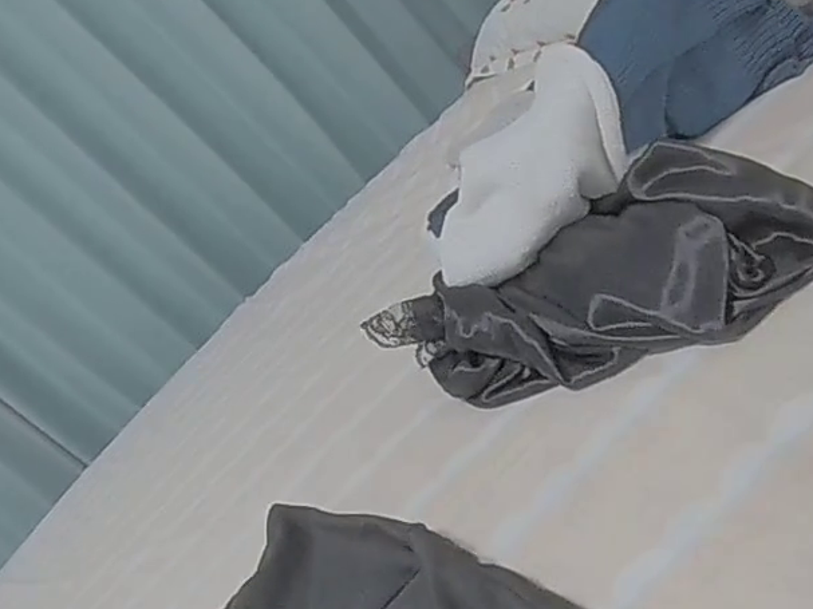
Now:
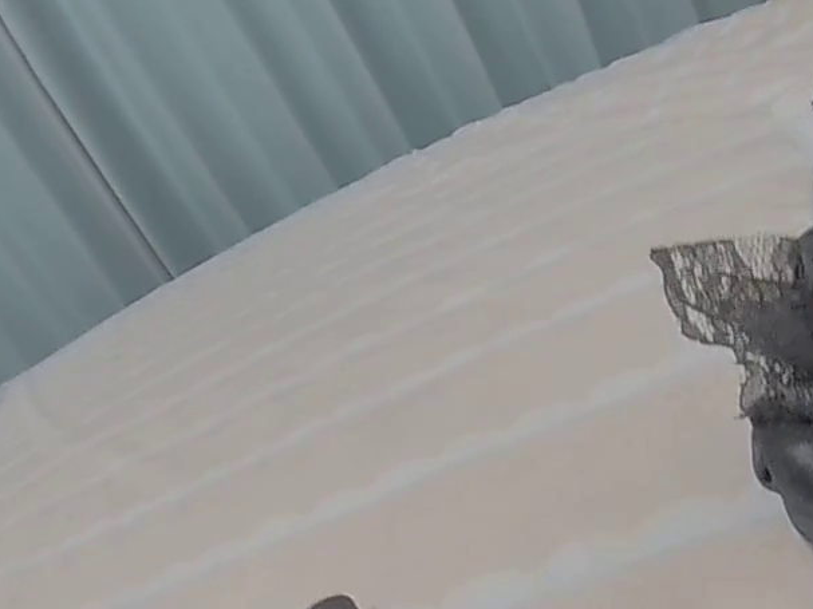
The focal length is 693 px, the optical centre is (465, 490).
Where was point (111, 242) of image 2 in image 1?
[27, 454]
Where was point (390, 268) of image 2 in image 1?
[267, 383]
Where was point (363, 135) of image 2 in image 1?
[201, 299]
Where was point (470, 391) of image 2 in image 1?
[332, 418]
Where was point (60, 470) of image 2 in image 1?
[93, 592]
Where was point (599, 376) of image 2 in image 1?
[385, 384]
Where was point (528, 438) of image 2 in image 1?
[362, 422]
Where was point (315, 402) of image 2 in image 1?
[255, 464]
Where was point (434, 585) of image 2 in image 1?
[340, 487]
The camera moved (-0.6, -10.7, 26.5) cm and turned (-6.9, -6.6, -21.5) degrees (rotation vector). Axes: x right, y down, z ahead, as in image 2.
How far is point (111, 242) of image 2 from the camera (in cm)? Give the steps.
In image 1: (27, 454)
Lens distortion: too large to triangulate
Estimated depth ≈ 138.3 cm
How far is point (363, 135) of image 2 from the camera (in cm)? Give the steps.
In image 1: (201, 299)
Lens distortion: too large to triangulate
Estimated depth ≈ 125.9 cm
